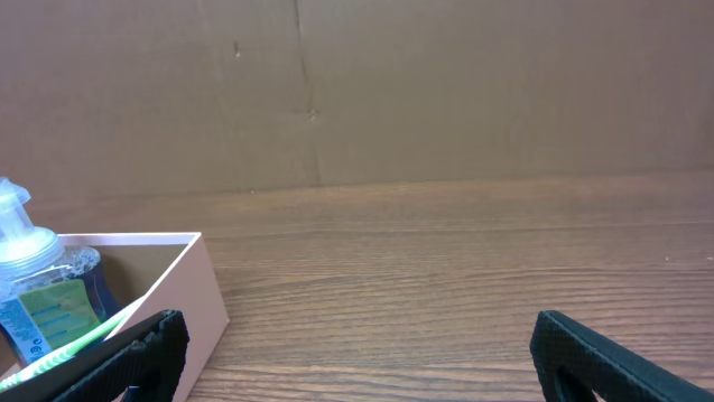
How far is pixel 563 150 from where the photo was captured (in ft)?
1.913

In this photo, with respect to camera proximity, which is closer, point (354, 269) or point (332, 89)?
point (354, 269)

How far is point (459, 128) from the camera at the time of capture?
0.577 meters

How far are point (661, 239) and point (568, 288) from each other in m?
0.162

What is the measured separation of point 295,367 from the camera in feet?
1.011

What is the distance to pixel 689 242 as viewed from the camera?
41.7cm

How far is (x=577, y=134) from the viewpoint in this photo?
1.872 feet

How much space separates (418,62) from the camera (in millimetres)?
537

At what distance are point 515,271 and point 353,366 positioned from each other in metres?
0.207

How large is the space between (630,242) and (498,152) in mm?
228

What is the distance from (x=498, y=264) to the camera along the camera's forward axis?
41.1cm

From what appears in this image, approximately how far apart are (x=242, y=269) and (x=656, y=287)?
1.451 feet

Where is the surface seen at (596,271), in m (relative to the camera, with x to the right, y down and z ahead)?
(0.255, 0.075, 0.386)

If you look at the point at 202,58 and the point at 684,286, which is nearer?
the point at 684,286

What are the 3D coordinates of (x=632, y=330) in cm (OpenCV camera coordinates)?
(23.9, 11.3, 31.5)

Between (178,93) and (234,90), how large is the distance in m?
0.093

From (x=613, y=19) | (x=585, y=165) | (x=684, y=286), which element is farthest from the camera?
(x=585, y=165)

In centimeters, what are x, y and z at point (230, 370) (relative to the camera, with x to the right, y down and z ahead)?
(-10.9, 14.5, 31.1)

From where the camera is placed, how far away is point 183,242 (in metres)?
0.320

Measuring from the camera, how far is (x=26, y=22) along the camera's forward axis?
0.540m

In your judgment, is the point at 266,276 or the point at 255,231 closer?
the point at 266,276

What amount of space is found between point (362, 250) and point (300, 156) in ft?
0.764

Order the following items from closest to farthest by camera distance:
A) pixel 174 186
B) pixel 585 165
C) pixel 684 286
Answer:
pixel 684 286
pixel 585 165
pixel 174 186
